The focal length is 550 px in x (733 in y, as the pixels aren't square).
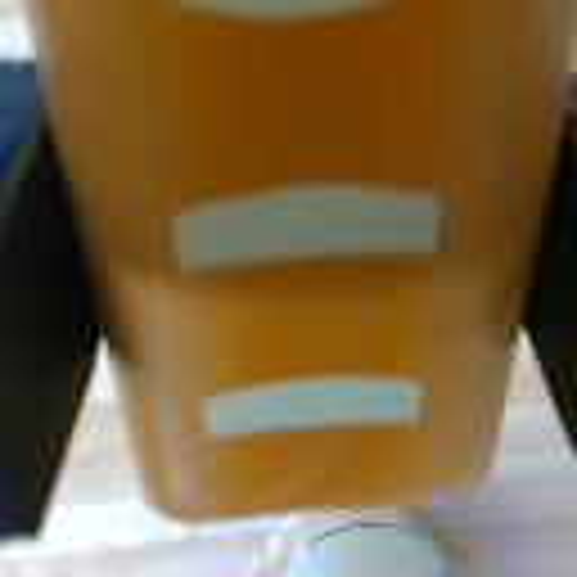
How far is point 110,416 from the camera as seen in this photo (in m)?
0.372

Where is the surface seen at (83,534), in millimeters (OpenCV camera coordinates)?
(-154, 139, 422)

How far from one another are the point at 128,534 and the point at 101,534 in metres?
0.020

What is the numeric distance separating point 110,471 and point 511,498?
286mm

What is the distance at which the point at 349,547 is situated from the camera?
401 millimetres

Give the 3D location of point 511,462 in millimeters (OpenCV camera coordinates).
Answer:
(154, 91, 390)

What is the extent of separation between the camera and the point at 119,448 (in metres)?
0.384

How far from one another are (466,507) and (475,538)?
0.029m

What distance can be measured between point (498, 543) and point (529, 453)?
0.235 ft

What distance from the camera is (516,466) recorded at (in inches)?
15.40

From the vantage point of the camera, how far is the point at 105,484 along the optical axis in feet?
1.309

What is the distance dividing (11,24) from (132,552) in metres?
0.296

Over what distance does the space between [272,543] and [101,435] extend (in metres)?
0.144

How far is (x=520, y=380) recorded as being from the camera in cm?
35.9

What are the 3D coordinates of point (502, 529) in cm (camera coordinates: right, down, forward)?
(15.9, 13.5, 41.8)

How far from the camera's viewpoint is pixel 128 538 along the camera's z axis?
16.71 inches

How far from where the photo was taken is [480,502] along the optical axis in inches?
15.98

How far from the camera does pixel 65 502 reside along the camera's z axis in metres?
0.407
